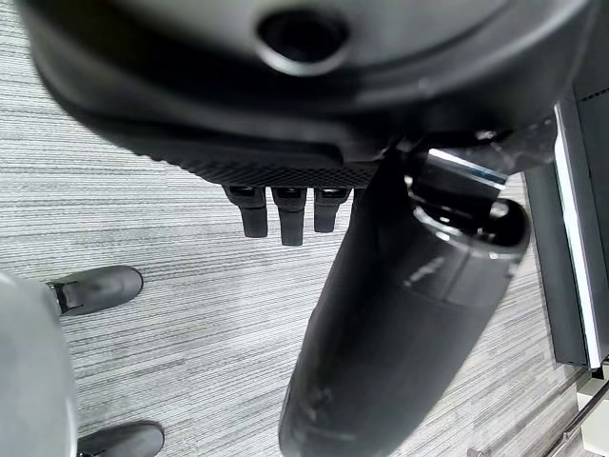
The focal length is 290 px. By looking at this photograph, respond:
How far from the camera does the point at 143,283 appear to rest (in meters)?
0.508

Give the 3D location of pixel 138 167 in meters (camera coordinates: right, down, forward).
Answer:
(-0.330, -0.134, 0.526)

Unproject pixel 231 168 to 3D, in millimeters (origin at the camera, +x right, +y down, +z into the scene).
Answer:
(-24, -19, 79)

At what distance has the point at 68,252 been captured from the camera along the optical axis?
471 mm

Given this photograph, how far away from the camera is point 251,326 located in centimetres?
61.2

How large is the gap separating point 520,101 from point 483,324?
4.7 cm

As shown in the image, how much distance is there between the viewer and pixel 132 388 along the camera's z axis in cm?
50.3

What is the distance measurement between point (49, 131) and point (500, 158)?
2.139 ft

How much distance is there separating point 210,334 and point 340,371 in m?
0.564

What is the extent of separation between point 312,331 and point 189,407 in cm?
59.8

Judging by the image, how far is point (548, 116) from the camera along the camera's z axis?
0.062 metres

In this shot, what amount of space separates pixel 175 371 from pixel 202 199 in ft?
1.079

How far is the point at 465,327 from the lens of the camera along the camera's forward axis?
0.065 metres

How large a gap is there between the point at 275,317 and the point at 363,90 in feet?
2.064

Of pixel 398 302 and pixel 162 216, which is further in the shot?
pixel 162 216

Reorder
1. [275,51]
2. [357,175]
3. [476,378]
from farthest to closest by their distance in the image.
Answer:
[476,378] > [357,175] > [275,51]

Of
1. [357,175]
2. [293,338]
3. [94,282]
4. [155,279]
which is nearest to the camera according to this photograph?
[357,175]

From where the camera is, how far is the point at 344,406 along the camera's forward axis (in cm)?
7.7

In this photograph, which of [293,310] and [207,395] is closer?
[207,395]

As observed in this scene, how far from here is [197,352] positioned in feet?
1.829

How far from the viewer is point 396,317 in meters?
0.065

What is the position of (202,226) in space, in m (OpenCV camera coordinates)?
(-0.233, -0.028, 0.572)
